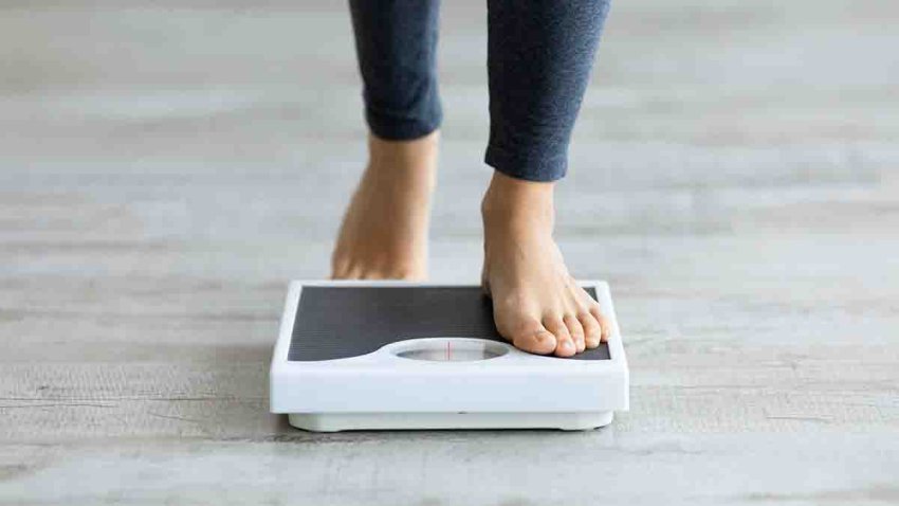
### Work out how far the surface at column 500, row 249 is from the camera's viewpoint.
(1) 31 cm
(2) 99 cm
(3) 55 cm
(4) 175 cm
(4)

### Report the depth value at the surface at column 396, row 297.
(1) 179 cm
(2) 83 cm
(1)

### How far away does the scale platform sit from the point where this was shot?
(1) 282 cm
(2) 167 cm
(2)

